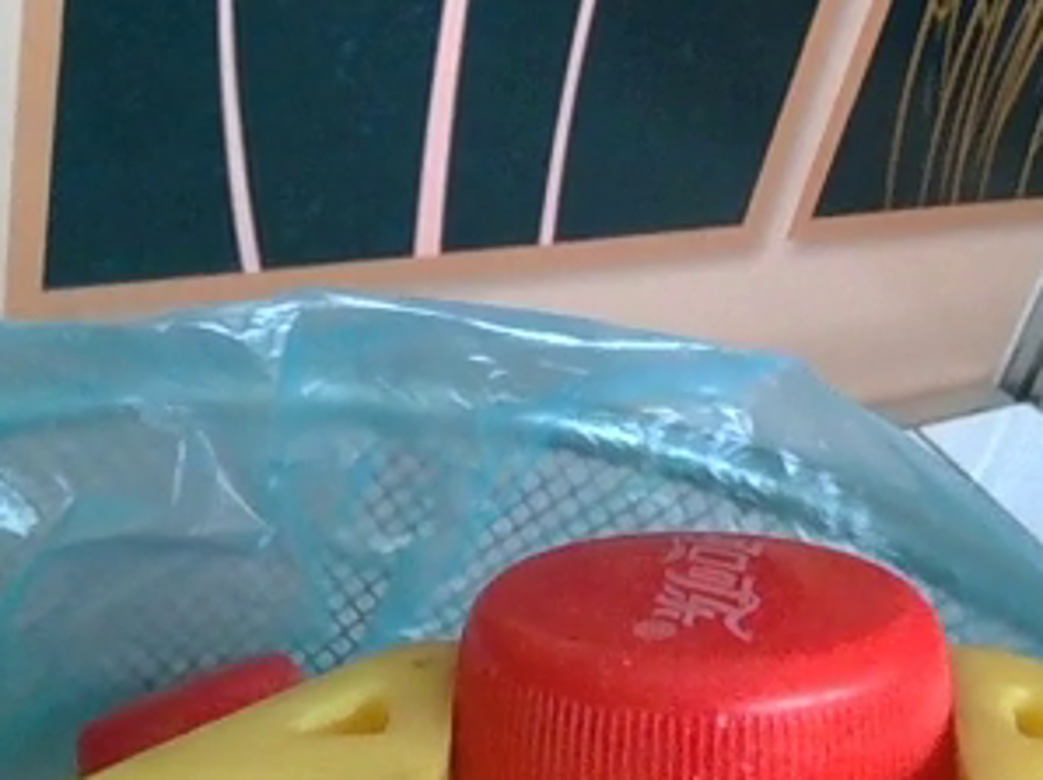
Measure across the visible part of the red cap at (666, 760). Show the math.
Real size ≈ 2.9 cm
Edges: (456, 760), (953, 760)
Apparent size = 953 − 456 = 497 px
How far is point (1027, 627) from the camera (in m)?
0.18
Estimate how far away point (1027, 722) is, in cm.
8.1
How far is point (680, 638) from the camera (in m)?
0.08
